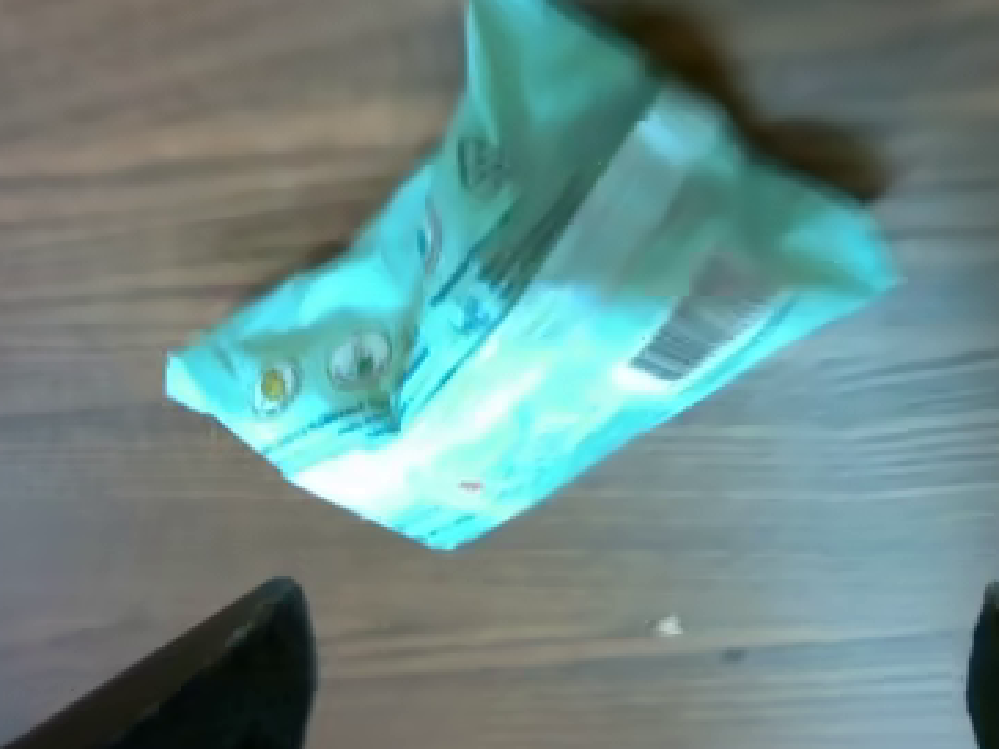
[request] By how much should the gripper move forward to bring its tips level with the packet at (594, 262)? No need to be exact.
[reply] Approximately 6 cm
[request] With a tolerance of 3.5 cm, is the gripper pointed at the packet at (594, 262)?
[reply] Yep
